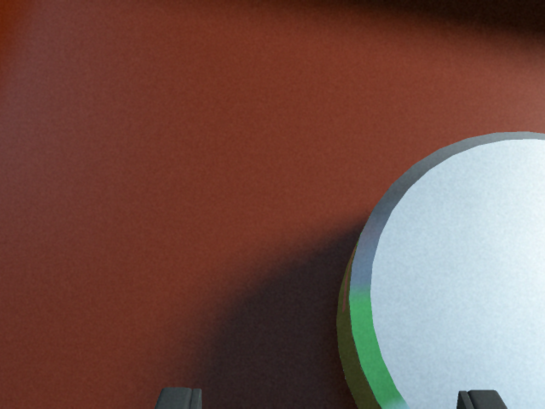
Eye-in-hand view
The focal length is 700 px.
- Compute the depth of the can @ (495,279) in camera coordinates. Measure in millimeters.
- Roughly 149 millimeters from the viewpoint.
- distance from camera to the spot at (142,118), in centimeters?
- Roughly 20.1 centimeters from the viewpoint.
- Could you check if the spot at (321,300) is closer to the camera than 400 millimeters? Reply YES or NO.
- YES
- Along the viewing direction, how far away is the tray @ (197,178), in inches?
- About 7.7 inches.
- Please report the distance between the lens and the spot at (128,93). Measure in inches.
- It's about 8.0 inches away.
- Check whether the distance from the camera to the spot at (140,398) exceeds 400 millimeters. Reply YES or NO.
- NO
